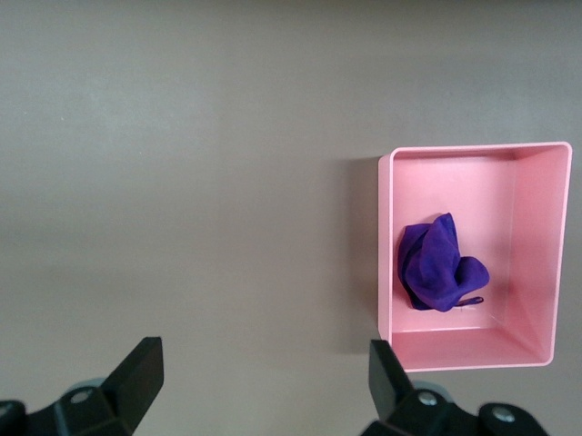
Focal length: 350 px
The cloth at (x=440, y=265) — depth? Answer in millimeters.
about 499 millimeters
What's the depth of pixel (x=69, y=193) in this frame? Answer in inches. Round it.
about 22 inches
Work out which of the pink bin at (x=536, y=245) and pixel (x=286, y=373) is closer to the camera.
the pink bin at (x=536, y=245)
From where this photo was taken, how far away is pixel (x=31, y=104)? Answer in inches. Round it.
about 21 inches
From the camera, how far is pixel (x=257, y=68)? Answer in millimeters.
about 533 millimeters
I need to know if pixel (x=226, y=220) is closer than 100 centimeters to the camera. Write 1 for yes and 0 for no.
1
